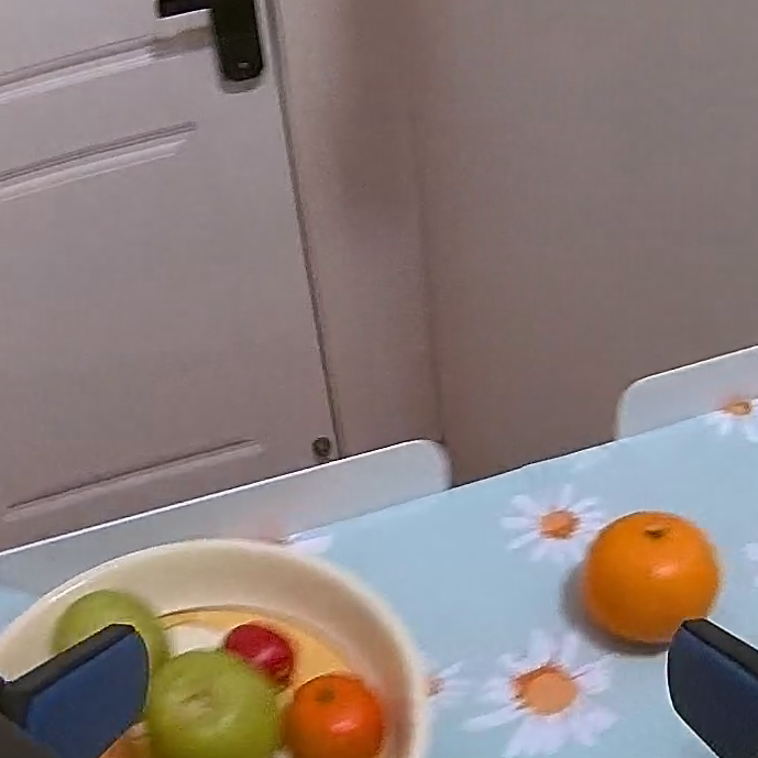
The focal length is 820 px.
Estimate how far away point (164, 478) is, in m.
1.397
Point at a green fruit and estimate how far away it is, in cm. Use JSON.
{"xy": [211, 703], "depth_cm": 27.8}
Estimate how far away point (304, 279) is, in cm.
128.0
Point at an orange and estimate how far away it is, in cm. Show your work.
Position in the image: (651, 574)
Edges: (650, 513), (650, 643)
Size in the image = 643 - 513 = 130 px
Real size ~ 5.5 cm
Distance from the camera = focal length * real size / size in the image = 820 * 5.5 / 130 = 34.7 cm
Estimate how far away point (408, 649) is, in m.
0.312
